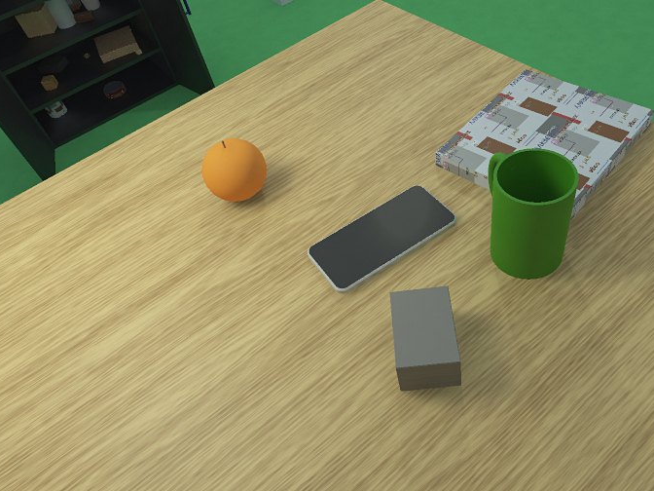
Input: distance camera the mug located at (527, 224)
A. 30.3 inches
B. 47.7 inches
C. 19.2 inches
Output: C
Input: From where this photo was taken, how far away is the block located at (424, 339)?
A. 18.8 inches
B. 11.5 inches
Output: A
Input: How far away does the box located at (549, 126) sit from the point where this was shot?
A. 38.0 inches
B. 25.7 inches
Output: B
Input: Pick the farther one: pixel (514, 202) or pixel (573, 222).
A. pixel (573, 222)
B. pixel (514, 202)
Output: A
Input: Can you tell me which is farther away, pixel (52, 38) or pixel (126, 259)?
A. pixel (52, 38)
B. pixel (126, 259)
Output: A
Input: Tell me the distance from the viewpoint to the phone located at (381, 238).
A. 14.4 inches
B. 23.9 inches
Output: B
